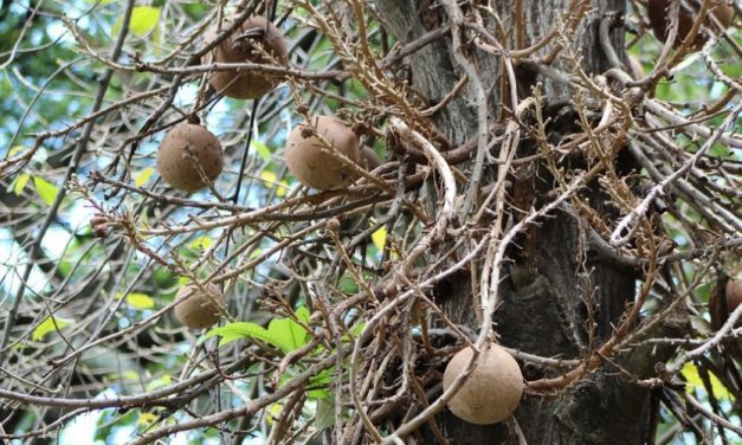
<question>Where along the depth axis is the green leaf @ (270,335), counting from the camera? Tell me briefly.</question>
<answer>Roughly 331 centimetres.</answer>
<question>What distance separates the brown round fruit @ (245,55) from the camera? Tell me briefly.</question>
<answer>Depth: 349 centimetres.</answer>
<question>How far does the green leaf @ (270,335) sit from the brown round fruit @ (245,55)? Tell me briefly.</question>
<answer>Straight line: 64 centimetres.</answer>
<question>Along the viewing direction, how far away is point (535,252)? Answer in a sentence.</question>
<answer>I'd say 332 centimetres.</answer>
<question>Could you tell me how far apart point (516,181) and point (324,205) really are? Answer in a sentence.</question>
<answer>It's about 46 centimetres.</answer>
<question>Say the depth of point (324,205). Answer in a sentence.</question>
<answer>I'd estimate 350 centimetres.</answer>
<question>Point (321,157) — depth? Tell me briefly.</question>
<answer>326 centimetres or so.</answer>
<question>What's the length of the vector from point (321,157) to point (535,252)? Tell me briefly.</question>
<answer>Approximately 49 centimetres.</answer>
